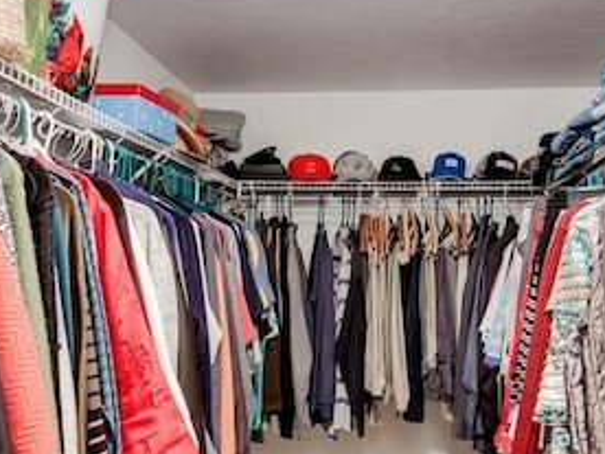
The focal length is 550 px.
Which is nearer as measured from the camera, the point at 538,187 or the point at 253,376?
the point at 253,376

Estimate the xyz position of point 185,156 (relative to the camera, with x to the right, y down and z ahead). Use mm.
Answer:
(-412, -236, 2105)

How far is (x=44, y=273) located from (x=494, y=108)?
2.31m

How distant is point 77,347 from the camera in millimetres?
962

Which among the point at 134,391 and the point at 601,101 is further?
the point at 601,101

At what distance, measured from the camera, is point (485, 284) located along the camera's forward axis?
2.14 meters

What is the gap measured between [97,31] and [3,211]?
857 mm

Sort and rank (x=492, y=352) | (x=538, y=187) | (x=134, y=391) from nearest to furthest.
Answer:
1. (x=134, y=391)
2. (x=492, y=352)
3. (x=538, y=187)

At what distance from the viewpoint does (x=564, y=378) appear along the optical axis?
1.01 meters

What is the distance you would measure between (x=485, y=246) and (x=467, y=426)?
28.5 inches

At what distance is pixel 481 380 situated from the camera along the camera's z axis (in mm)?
1970

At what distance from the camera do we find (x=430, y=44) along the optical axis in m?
2.29

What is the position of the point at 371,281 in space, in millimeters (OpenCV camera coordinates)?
(314, 254, 2382)

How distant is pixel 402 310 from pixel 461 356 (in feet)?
1.06

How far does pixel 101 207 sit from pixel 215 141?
1535 mm

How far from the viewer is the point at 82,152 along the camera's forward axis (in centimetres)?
158

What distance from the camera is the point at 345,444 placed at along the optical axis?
2679 millimetres

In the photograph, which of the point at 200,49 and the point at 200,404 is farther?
the point at 200,49

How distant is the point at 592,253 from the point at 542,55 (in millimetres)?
1540

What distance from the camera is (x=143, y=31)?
93.6 inches

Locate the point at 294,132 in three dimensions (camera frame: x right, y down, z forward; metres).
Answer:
(-0.02, -0.45, 2.90)

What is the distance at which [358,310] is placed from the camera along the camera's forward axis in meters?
2.35

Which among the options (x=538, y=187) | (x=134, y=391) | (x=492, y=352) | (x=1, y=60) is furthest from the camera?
(x=538, y=187)
